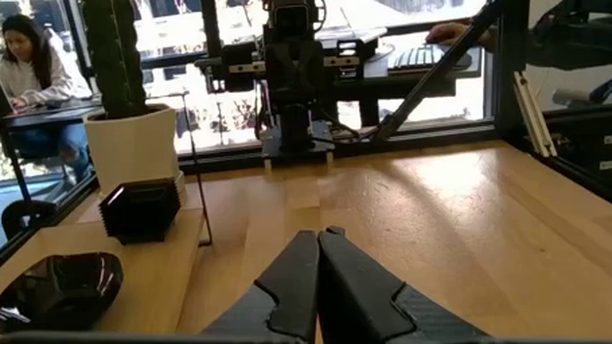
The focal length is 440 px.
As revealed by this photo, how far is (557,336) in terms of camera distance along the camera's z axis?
0.332 metres

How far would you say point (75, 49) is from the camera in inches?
121.75

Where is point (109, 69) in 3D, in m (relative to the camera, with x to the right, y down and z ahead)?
(-0.273, -0.143, 0.584)

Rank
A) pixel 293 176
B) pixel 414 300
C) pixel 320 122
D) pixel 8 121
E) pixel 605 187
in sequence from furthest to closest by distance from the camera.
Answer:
1. pixel 8 121
2. pixel 320 122
3. pixel 293 176
4. pixel 605 187
5. pixel 414 300

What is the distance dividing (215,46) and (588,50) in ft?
3.104

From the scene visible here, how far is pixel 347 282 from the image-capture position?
0.246 ft

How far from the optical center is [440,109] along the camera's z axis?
930 mm

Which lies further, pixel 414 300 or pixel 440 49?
pixel 440 49

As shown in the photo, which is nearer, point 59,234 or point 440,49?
point 59,234

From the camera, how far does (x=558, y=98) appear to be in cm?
81.4

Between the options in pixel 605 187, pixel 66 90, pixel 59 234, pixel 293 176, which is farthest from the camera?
pixel 66 90

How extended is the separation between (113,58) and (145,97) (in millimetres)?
80

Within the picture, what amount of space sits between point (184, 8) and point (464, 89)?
263.7 cm

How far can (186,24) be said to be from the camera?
3137 mm

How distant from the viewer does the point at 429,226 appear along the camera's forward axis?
0.511 meters

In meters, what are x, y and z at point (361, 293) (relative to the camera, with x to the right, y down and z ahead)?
(0.009, 0.020, 0.071)

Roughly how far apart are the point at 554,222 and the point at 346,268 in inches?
19.19

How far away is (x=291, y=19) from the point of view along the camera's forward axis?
1.998ft

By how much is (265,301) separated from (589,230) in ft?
1.646

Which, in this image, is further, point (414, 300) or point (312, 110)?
point (312, 110)

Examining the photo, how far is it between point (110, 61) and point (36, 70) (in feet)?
7.328

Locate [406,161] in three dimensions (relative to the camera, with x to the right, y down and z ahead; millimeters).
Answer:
(162, -16, 719)

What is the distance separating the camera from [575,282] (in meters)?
0.390
